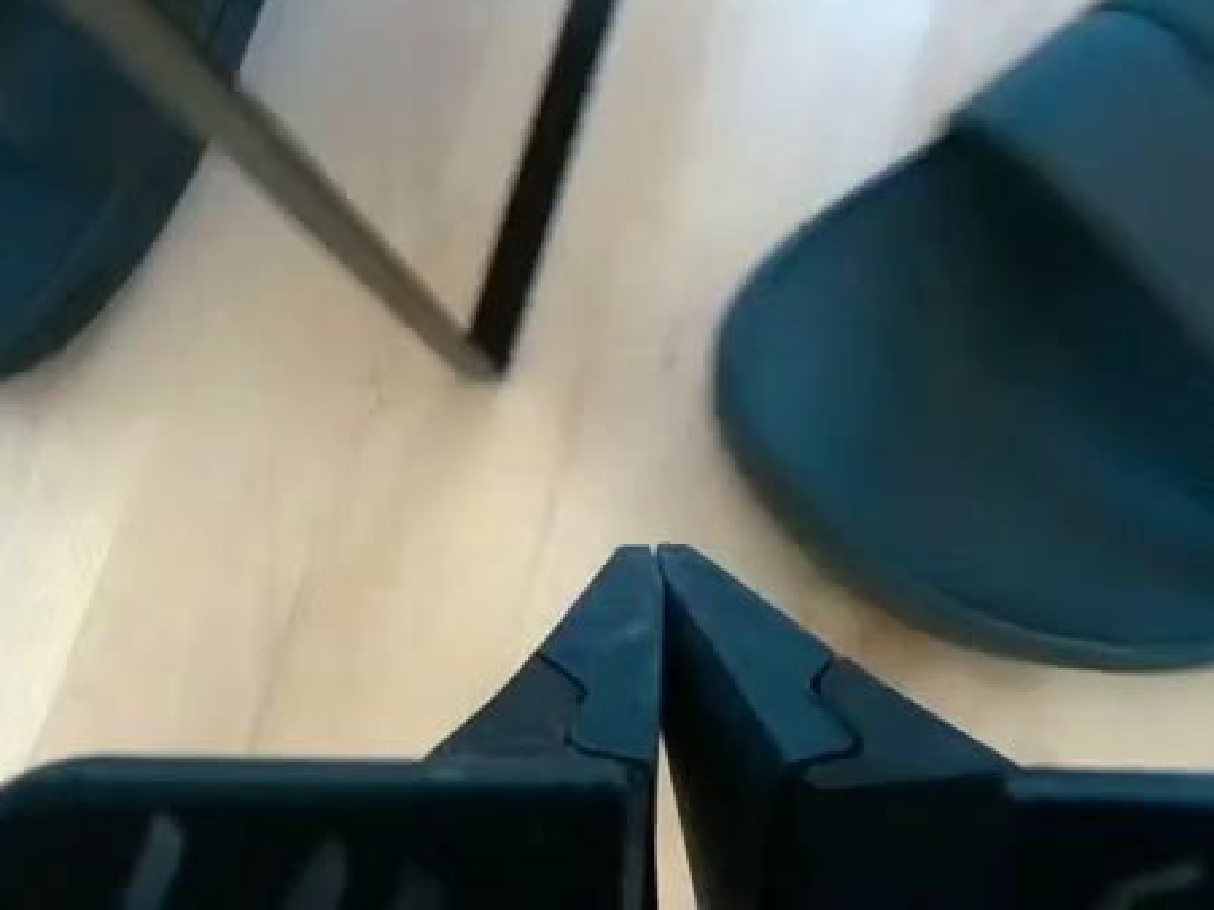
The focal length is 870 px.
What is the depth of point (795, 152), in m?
0.184
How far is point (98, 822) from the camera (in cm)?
3.5
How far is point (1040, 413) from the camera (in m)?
0.142
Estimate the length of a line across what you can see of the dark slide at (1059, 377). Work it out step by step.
True size ~ 9.7 cm
Endpoints: (1059, 36), (1059, 660)
Size in pixels = 660 - 36 = 624 px
